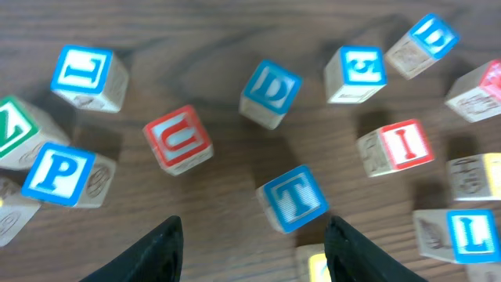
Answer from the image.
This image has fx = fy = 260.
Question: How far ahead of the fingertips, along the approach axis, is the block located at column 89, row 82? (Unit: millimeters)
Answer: The block located at column 89, row 82 is 79 mm ahead.

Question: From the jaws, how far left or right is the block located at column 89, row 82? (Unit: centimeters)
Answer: I'd say 9.6 cm to the left.

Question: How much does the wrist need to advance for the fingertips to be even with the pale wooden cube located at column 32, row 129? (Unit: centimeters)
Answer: 5.8 cm more.

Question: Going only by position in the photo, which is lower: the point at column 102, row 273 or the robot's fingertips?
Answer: The point at column 102, row 273 is lower in the photo.

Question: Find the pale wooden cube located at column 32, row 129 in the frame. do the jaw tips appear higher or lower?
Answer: The jaw tips are lower in the frame.

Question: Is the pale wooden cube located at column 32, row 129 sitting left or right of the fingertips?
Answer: That's left.

